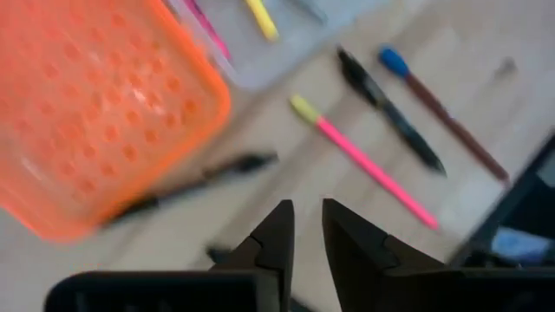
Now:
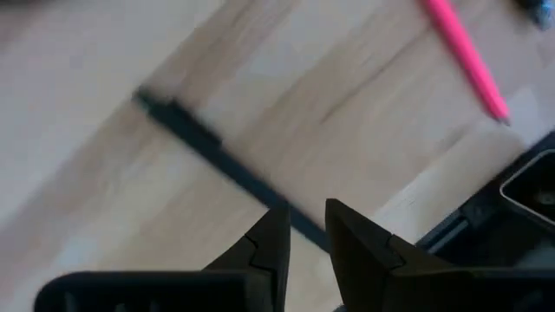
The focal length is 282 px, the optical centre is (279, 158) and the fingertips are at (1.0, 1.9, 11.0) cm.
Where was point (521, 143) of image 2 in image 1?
[458, 238]
